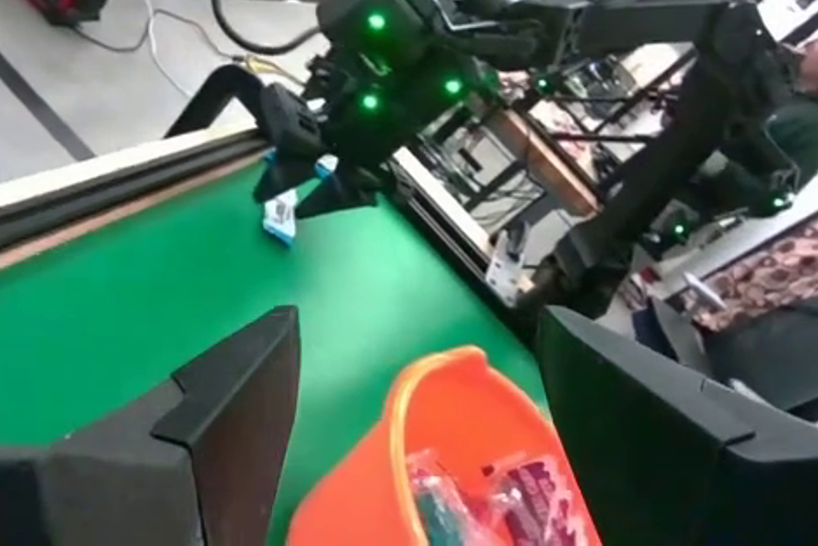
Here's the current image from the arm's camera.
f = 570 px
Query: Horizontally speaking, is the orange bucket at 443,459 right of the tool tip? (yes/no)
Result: yes
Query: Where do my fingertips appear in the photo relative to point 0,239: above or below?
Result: below
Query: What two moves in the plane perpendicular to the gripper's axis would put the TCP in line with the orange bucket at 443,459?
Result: right: 1.3 inches, down: 7.8 inches
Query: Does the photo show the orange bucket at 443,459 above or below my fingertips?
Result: below
